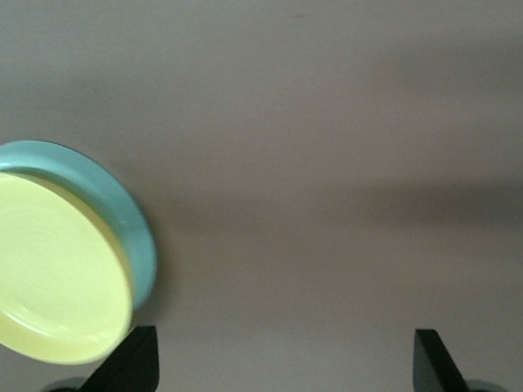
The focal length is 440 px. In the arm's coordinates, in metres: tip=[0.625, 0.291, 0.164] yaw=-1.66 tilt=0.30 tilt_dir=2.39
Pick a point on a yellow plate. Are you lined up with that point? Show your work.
Yellow plate: pixel (36, 270)
Where the gripper would land: (346, 183)
Offset right in the image ≈ -0.263 m
Offset up in the image ≈ -0.086 m
Image right, in the arm's axes = (cos(yaw), sin(yaw)) = (cos(-1.66), sin(-1.66)) = (-0.089, -0.996)
Image up, in the arm's axes = (-sin(yaw), cos(yaw)) = (0.996, -0.089)
Move = offset right * image right + offset up * image up = -0.263 * (-0.089, -0.996) + (-0.086) * (0.996, -0.089) = (-0.062, 0.270) m
New position = tip + move = (0.625, 0.291) + (-0.062, 0.270) = (0.563, 0.561) m
Distance to move = sqrt((-0.062)^2 + 0.270^2) = 0.277 m
Lined up (within 0.02 m)? 0.277 >= 0.02, so no
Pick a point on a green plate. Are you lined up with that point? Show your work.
Green plate: pixel (128, 215)
Where the gripper would land: (346, 183)
Offset right in the image ≈ -0.175 m
Offset up in the image ≈ -0.033 m
Image right, in the arm's axes = (cos(yaw), sin(yaw)) = (cos(-1.66), sin(-1.66)) = (-0.089, -0.996)
Image up, in the arm's axes = (-sin(yaw), cos(yaw)) = (0.996, -0.089)
Move = offset right * image right + offset up * image up = -0.175 * (-0.089, -0.996) + (-0.033) * (0.996, -0.089) = (-0.017, 0.177) m
New position = tip + move = (0.625, 0.291) + (-0.017, 0.177) = (0.608, 0.468) m
Distance to move = sqrt((-0.017)^2 + 0.177^2) = 0.178 m
Lined up (within 0.02 m)? 0.178 >= 0.02, so no
